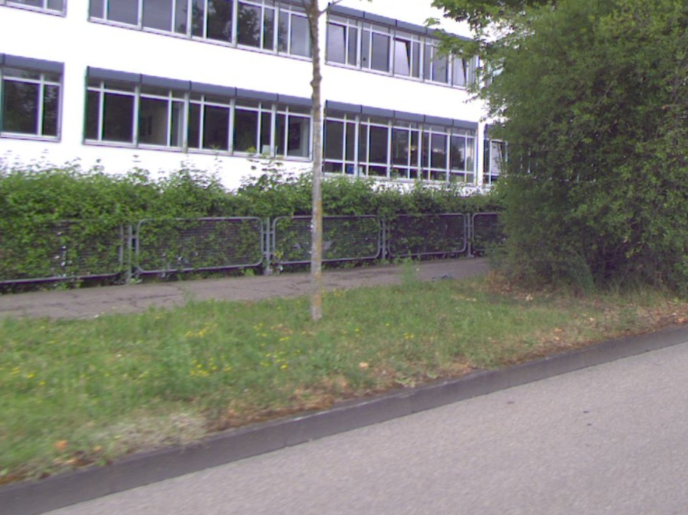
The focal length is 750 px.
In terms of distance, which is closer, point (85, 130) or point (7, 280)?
point (7, 280)

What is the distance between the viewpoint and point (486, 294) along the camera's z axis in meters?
8.71

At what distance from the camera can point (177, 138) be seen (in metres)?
25.3

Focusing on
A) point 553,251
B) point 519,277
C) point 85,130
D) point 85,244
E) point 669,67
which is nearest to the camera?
point 669,67

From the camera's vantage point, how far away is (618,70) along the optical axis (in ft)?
25.8

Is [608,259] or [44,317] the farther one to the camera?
[608,259]

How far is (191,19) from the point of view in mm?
30797

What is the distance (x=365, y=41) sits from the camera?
112ft

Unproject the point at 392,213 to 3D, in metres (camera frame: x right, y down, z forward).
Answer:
(0.94, -0.83, 14.37)

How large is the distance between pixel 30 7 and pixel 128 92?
12.0ft

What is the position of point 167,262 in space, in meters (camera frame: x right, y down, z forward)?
(-2.69, 0.06, 11.72)

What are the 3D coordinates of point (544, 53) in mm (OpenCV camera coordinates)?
(2324, -2256, 8368)

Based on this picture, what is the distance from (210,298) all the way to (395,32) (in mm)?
23163

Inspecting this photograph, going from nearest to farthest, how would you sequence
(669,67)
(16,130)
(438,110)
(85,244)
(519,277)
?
1. (669,67)
2. (519,277)
3. (85,244)
4. (16,130)
5. (438,110)

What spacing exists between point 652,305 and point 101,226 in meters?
7.44

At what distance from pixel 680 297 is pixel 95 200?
7.91m

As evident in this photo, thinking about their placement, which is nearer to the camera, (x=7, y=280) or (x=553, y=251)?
(x=553, y=251)

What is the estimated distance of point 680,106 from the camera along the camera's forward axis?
8.07 metres

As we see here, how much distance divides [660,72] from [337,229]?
667cm

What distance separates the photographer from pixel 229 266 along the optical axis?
492 inches

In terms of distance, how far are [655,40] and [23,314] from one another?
24.4 feet

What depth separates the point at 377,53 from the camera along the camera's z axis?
36.6m

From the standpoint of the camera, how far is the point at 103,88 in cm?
2341
